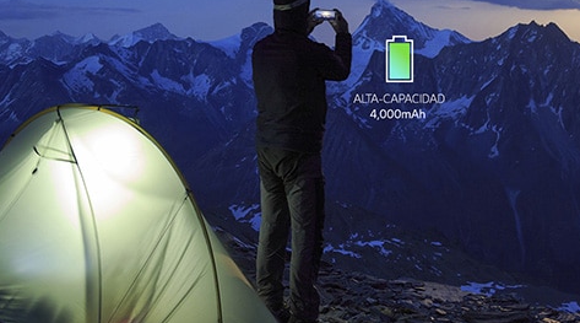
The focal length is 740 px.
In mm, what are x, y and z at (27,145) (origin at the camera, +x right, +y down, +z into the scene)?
(-3458, -205, 10017)

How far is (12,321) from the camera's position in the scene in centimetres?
853

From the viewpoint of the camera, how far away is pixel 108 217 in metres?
8.93

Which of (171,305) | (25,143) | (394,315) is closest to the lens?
(171,305)

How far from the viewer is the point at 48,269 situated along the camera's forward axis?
28.8 ft

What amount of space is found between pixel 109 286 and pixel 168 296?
676 mm

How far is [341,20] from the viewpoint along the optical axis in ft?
28.6

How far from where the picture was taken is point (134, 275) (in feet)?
28.2

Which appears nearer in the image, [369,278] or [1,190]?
[1,190]

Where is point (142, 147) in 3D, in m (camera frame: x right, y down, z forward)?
(-1.85, -0.17, 9.50)

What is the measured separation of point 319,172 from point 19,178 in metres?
3.91

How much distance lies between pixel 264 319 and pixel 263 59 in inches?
119

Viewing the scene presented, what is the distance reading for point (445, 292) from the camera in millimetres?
16363

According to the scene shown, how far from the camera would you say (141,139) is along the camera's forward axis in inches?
375

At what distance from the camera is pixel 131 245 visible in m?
8.78

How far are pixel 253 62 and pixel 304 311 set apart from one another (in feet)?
10.1

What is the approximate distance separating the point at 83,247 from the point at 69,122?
71.7 inches

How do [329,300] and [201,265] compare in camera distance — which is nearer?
[201,265]

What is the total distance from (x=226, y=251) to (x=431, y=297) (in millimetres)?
7256

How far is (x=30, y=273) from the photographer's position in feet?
29.0

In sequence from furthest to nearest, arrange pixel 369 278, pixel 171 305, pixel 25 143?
pixel 369 278
pixel 25 143
pixel 171 305

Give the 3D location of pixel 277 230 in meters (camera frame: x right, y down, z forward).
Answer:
(-0.15, 0.84, 9.12)

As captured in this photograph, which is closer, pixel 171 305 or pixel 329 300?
pixel 171 305
